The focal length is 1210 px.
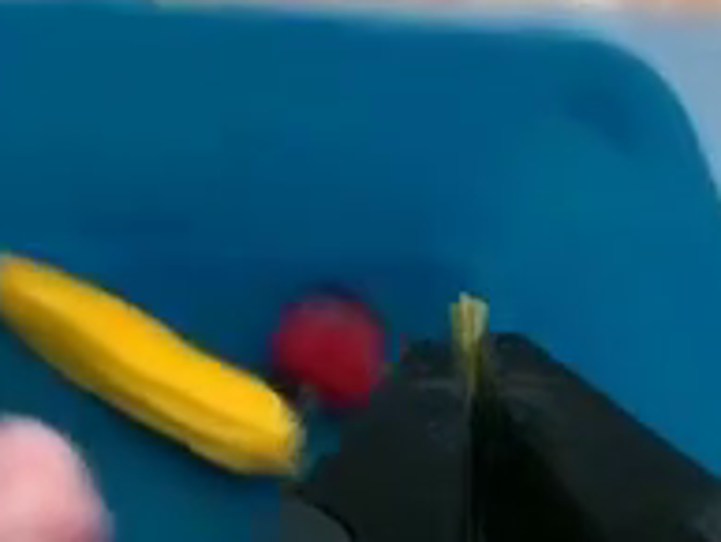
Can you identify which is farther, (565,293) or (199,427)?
(565,293)

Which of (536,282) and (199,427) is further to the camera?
(536,282)

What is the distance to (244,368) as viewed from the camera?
242 mm

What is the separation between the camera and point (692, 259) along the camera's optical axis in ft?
0.735

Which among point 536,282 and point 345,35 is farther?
point 536,282

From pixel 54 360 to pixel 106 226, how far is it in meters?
0.027

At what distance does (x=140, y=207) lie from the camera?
0.755 ft

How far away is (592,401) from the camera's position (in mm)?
91

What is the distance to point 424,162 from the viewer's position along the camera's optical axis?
0.787 ft

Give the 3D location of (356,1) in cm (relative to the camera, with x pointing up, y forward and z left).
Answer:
(7.1, 31.5, 0.1)

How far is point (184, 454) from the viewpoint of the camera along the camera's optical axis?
230mm

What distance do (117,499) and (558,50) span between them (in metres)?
0.117

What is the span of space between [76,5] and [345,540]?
0.143 meters

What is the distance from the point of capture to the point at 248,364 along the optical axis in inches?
9.57

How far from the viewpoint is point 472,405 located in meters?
0.092

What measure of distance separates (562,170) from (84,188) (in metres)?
0.097

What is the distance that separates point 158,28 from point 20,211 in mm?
48

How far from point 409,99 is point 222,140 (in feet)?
0.118

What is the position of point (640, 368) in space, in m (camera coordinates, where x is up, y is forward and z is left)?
(-0.018, 0.230, -0.053)

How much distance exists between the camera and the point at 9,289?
226 mm

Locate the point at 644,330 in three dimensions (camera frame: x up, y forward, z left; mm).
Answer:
(-11, 231, -54)
